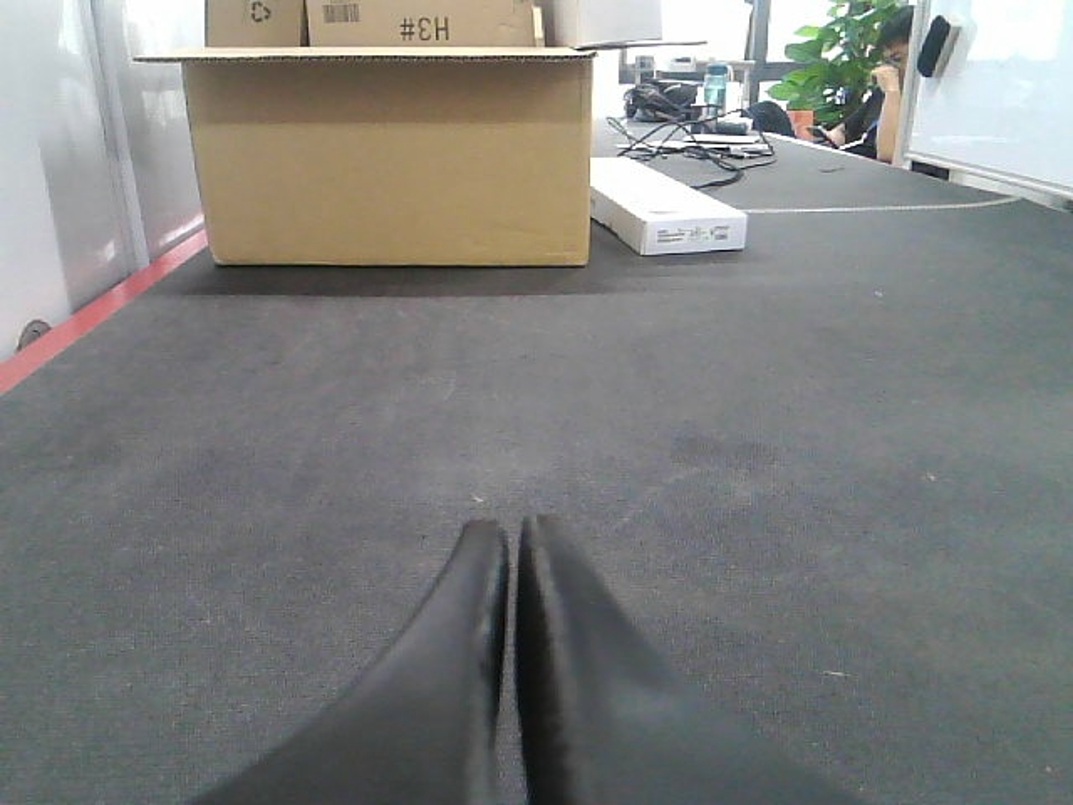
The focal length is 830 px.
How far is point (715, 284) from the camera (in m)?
0.93
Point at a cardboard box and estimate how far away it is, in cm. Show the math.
Pixel: (341, 155)
Edge pixels: (195, 156), (589, 156)
Size in pixels = 589 - 195 = 394 px
True size ≈ 44.6 cm
Depth = focal length · true size / size in pixels = 830 · 44.6 / 394 = 94.0 cm
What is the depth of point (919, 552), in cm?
43.6
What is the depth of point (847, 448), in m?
0.55
